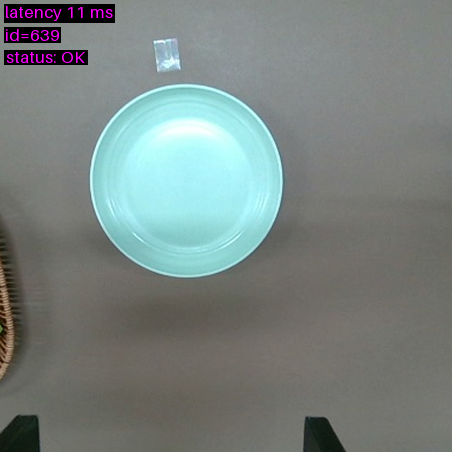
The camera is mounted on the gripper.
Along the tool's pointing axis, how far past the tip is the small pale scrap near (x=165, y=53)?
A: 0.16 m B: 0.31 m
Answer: B
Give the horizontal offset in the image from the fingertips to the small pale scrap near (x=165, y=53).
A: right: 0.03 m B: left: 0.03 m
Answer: B
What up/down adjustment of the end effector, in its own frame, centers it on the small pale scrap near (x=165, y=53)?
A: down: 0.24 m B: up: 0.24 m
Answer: B
